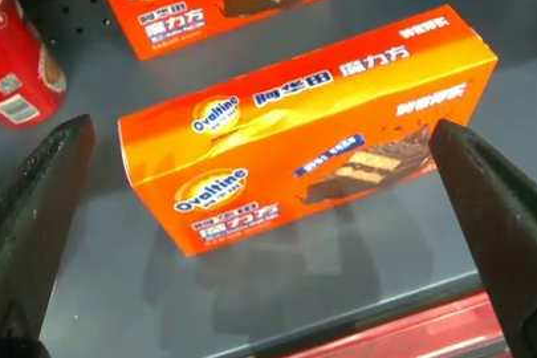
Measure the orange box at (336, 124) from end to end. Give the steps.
True size ≈ 17.2 cm
Endpoints: (138, 193), (491, 70)
Apparent size = sqrt((491 - 138)^2 + (193 - 70)^2) = 374 px
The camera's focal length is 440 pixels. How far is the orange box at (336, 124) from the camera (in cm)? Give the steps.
Distance = focal length * true size / apparent size = 440 * 17.2 / 374 = 20.2 cm
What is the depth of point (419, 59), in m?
0.200
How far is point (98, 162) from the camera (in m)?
0.328
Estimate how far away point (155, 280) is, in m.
0.274
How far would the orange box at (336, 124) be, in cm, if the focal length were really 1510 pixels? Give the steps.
Distance = focal length * true size / apparent size = 1510 * 17.2 / 374 = 69.4 cm
